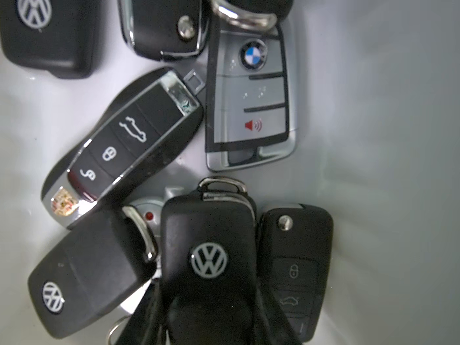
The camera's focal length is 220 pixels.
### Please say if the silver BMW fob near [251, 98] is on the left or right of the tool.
right

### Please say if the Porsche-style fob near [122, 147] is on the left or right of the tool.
left

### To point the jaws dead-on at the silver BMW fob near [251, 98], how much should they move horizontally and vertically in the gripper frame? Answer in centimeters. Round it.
2 centimeters right and 8 centimeters up

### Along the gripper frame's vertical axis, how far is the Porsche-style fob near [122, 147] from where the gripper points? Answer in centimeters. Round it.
6 centimeters up

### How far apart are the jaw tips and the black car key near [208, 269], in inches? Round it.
about 1 inch

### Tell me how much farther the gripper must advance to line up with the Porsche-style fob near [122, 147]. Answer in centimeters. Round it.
about 3 centimeters

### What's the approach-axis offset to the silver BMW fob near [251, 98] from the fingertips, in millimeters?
about 43 millimeters

